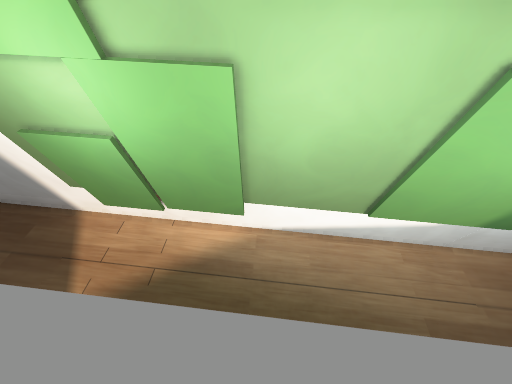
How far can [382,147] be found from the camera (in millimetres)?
846

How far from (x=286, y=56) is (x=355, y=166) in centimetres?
62.3

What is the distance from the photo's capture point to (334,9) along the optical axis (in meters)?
0.507

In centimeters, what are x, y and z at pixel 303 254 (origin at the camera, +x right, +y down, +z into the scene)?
(42.1, 55.4, 164.7)

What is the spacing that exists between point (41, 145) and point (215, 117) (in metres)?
1.031

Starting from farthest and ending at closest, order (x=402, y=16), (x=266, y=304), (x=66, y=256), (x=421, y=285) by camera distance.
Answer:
(x=66, y=256)
(x=421, y=285)
(x=266, y=304)
(x=402, y=16)

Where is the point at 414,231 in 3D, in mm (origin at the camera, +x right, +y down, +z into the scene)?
(1313, 327, 1540)

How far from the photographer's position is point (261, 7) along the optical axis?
0.519 metres

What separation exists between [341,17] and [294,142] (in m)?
0.440

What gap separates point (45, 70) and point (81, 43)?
0.282 m

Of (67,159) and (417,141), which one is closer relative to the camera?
(417,141)

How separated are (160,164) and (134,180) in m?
0.297

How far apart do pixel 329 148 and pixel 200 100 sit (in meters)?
0.603

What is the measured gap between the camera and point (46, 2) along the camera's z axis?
0.526 m

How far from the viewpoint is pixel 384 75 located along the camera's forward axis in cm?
61.9

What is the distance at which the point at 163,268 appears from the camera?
156.3 centimetres

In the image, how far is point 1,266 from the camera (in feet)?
5.107

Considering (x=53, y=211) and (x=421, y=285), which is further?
(x=53, y=211)

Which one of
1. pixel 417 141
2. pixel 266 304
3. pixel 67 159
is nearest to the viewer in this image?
pixel 417 141

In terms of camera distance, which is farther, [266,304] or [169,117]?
[266,304]

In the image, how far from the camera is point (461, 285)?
1.513 meters

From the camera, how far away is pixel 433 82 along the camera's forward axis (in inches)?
24.46

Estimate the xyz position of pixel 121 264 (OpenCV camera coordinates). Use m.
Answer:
(-1.142, 0.616, 1.578)
